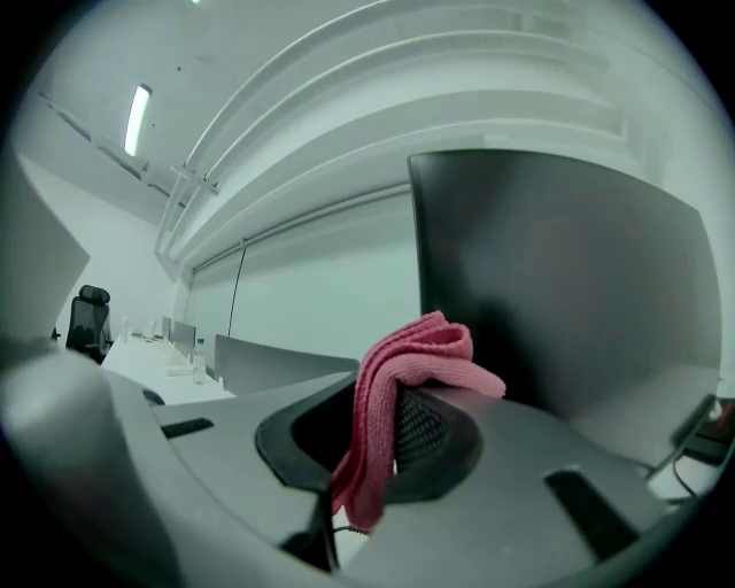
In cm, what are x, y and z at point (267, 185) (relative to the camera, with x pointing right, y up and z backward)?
(-70.5, 71.7, -97.9)

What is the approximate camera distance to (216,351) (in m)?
0.672

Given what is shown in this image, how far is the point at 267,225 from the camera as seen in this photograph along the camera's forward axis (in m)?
1.161

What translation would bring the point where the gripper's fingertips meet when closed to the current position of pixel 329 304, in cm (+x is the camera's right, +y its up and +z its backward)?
(-19.1, -1.9, -71.5)

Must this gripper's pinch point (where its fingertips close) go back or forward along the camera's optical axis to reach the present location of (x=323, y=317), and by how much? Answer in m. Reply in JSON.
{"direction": "forward", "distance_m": 0.712}

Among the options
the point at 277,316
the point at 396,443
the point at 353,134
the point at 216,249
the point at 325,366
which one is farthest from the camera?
the point at 216,249

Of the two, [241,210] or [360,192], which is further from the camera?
[241,210]

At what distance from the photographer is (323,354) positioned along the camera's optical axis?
2.540 feet

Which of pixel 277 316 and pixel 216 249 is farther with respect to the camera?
pixel 216 249

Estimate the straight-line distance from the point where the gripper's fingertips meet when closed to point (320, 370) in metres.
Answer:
0.401

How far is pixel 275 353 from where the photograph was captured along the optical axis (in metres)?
0.519

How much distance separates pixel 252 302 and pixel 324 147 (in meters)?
1.101

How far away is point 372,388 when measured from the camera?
83mm

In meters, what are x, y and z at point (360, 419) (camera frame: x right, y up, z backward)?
(-0.006, -0.073, -0.084)

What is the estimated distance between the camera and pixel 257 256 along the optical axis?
1205mm

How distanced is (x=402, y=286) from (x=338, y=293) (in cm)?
30.9

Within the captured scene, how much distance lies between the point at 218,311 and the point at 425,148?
1.974 metres

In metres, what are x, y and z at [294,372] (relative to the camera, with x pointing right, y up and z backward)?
(-0.230, -0.253, -0.476)

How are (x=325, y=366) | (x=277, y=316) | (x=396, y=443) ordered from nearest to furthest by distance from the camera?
(x=396, y=443) < (x=325, y=366) < (x=277, y=316)

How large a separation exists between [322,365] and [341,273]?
18.95 inches

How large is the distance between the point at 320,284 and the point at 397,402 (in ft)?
2.744

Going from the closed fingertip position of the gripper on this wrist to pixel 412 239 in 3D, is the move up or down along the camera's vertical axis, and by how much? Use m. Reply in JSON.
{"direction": "up", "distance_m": 0.272}

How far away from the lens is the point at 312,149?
77.2 cm

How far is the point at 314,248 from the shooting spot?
0.954 metres

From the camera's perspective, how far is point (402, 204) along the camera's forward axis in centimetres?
78.1

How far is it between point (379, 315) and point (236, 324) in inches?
46.46

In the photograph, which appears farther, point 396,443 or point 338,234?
point 338,234
